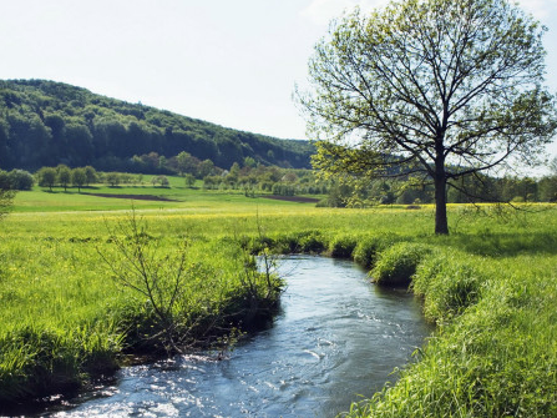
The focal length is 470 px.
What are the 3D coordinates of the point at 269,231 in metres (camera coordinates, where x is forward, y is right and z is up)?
(28.67, -0.53, -1.38)

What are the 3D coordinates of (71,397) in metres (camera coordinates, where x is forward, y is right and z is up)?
(7.59, -3.36, -3.06)

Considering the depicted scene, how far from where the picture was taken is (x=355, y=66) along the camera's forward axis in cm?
2078

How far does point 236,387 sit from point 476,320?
434cm

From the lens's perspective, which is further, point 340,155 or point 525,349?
point 340,155

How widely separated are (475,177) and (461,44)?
5.87 metres

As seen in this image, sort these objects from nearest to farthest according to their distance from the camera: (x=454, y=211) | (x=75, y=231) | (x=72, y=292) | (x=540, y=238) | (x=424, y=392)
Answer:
(x=424, y=392), (x=72, y=292), (x=540, y=238), (x=75, y=231), (x=454, y=211)

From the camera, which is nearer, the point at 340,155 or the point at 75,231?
the point at 340,155

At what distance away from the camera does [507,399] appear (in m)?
5.47

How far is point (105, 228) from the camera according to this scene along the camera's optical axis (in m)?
31.2

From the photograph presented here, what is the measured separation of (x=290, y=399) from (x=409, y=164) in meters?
16.7

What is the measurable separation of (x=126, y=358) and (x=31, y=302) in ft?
9.13

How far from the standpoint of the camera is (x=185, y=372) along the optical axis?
28.3 feet

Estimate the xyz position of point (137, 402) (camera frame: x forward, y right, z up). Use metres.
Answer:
(7.37, -2.22, -3.05)

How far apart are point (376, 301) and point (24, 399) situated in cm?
938

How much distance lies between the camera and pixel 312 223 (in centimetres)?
3399

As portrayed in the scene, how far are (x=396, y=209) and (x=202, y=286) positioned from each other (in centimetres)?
4215

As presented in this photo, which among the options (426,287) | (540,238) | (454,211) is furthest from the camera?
(454,211)

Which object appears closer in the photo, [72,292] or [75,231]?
[72,292]

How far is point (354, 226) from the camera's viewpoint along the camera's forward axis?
3062 centimetres

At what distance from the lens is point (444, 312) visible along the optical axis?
11.2 meters

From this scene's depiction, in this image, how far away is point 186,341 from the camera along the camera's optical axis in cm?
992

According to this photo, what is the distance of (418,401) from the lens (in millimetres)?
5383
